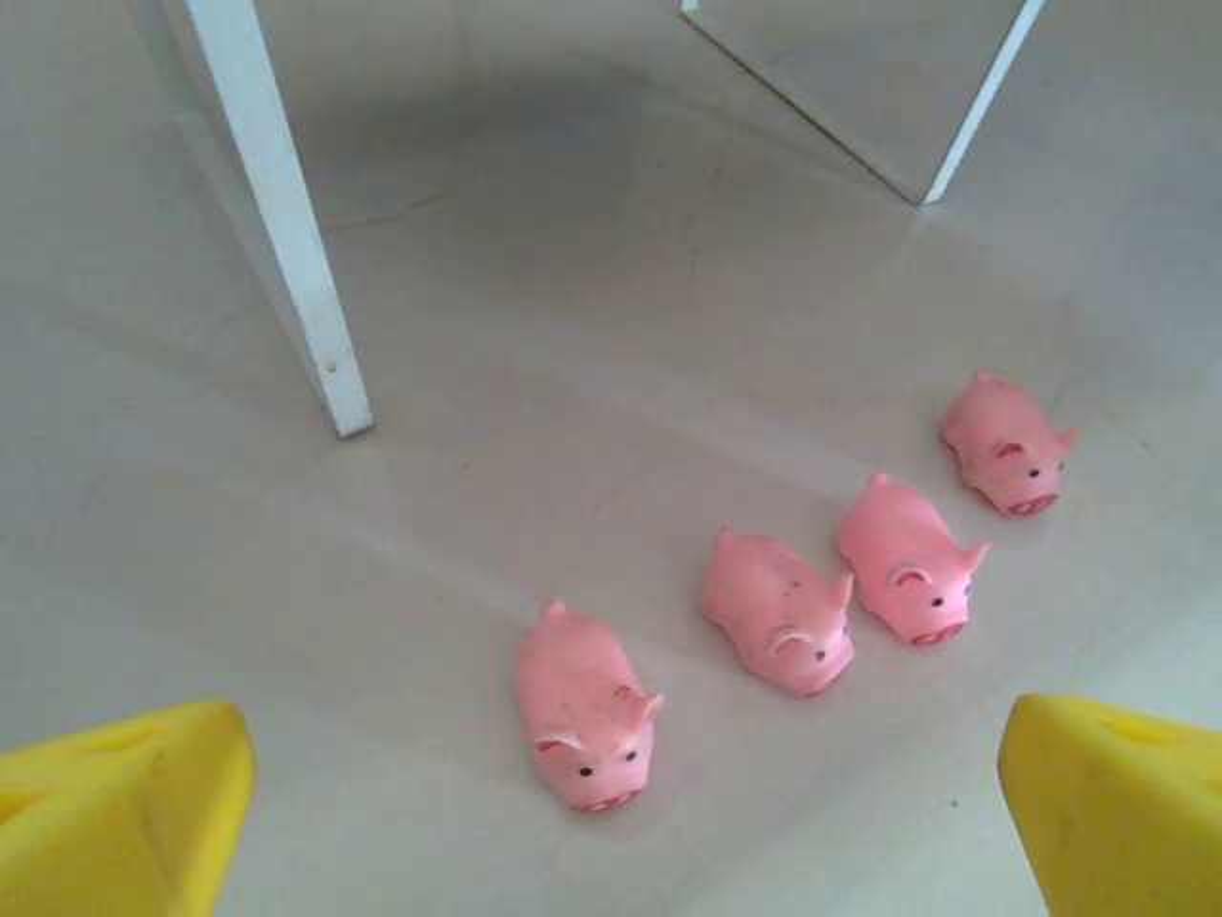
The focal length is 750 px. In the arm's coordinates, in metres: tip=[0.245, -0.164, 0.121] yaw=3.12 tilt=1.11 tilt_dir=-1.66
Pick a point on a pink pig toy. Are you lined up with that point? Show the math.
Pink pig toy: pixel (587, 715)
Going straight down, the gripper lands at: (571, 878)
Gap right in the picture ≈ 0.001 m
Gap up in the picture ≈ 0.031 m
Picture right, in the arm's axes = (cos(yaw), sin(yaw)) = (cos(3.12), sin(3.12)) = (-1.000, 0.022)
Picture up, in the arm's axes = (-sin(yaw), cos(yaw)) = (-0.022, -1.000)
Move = gap right * picture right + gap up * picture up = 0.001 * (-1.000, 0.022) + 0.031 * (-0.022, -1.000) = (-0.002, -0.031) m
Goal = tip + move = (0.245, -0.164) + (-0.002, -0.031) = (0.243, -0.195) m
Length of the move = sqrt((-0.002)^2 + (-0.031)^2) = 0.031 m
Lined up (within 0.02 m)? 0.031 >= 0.02, so no
